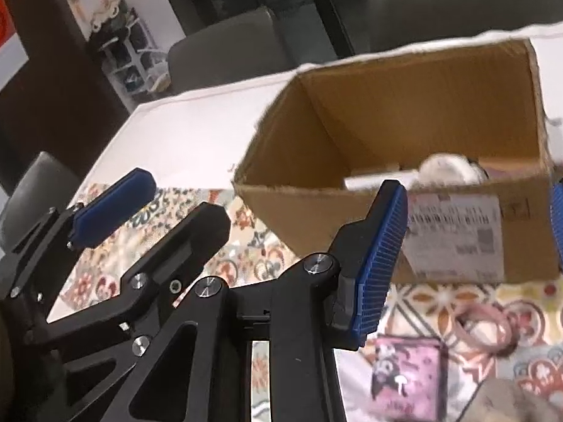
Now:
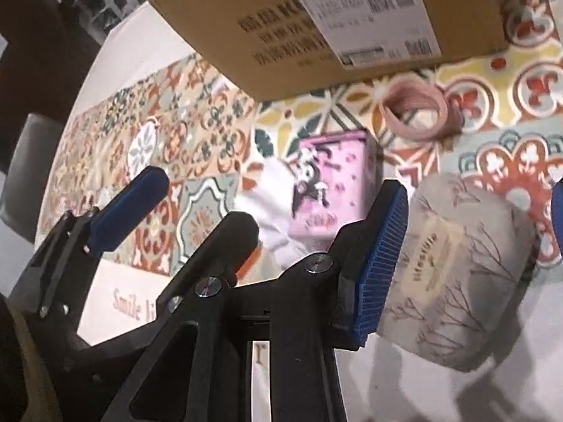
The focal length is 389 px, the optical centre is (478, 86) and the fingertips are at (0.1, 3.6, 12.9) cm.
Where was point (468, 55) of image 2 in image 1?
[525, 280]
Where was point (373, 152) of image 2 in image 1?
[441, 352]
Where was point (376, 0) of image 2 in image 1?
[463, 247]
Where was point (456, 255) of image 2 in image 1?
out of view
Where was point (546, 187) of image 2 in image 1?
out of view
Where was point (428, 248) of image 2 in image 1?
out of view
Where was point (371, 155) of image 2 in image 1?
[441, 356]
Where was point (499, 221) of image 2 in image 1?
out of view
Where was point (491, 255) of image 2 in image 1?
out of view
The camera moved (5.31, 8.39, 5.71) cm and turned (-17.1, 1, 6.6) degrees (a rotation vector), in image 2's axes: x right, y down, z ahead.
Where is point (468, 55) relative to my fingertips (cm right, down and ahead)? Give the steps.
Match in image 1: (525, 280)
Lens distortion: too large to triangulate
Depth ≈ 26.7 cm
Right of the camera = (x − centre x) × depth ÷ focal length = (468 − 478) × 26.7 ÷ 389 = -0.7 cm
Down from the camera = (y − centre y) × depth ÷ focal length = (55 − 86) × 26.7 ÷ 389 = -2.1 cm
Offset = (right, down, depth) − fingertips = (-0.7, -2.1, 26.7) − (0.1, 3.6, 12.9) = (-0.8, -5.7, 13.8) cm
Would closing now pinch that exact spot? no
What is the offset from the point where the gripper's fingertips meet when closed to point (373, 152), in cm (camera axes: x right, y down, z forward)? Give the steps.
Match in image 1: (441, 352)
Lens distortion: significant, but it mostly cancels in the depth
With the camera's turn undone = (441, 352) rotated by (17.1, -1, -6.6) degrees = (460, 210)
Disparity in x = 460 − 373 = 87 px
Pixels from centre = 460 − 478 = -18 px
Depth = (focal length × move right − pixels from centre × move ahead) ÷ disparity = (389 × 5.31 − (-18) × 5.71) ÷ 87 = (2065.59 − (-102.78)) ÷ 87 = 2168.37 ÷ 87 = 24.9 cm
Right of the camera ≈ -6.9 cm
Down from the camera ≈ 4.4 cm
Offset = (right, down, depth) − fingertips = (-6.9, 4.4, 24.9) − (0.1, 3.6, 12.9) = (-7.0, 0.8, 12.0) cm
Would closing now pinch that exact spot? no
